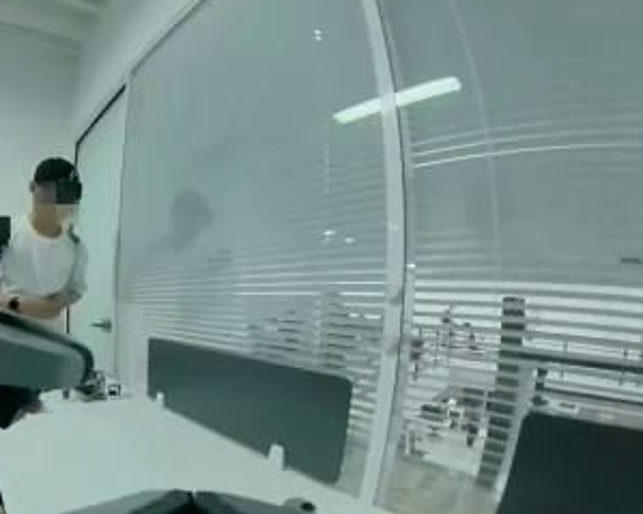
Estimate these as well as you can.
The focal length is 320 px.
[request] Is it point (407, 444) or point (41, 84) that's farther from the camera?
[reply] point (41, 84)
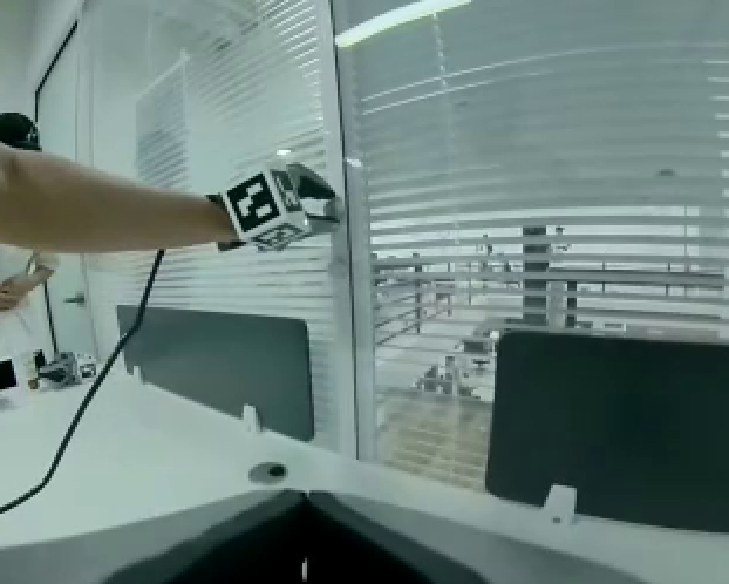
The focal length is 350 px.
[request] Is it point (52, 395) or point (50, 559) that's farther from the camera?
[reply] point (52, 395)
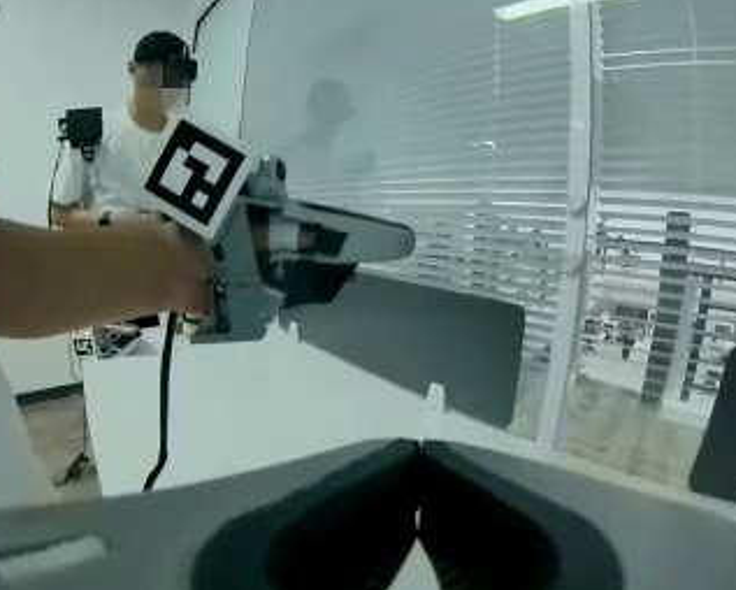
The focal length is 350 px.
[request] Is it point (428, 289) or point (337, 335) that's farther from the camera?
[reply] point (337, 335)
